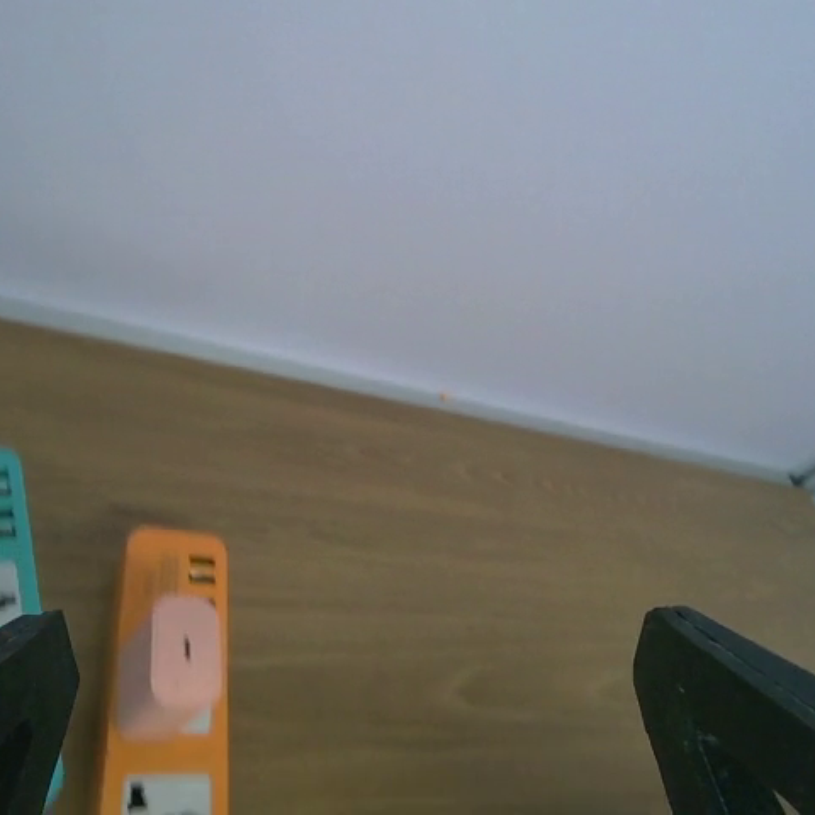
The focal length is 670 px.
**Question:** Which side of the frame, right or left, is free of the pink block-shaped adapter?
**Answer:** right

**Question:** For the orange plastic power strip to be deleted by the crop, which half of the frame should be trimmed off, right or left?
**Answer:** left

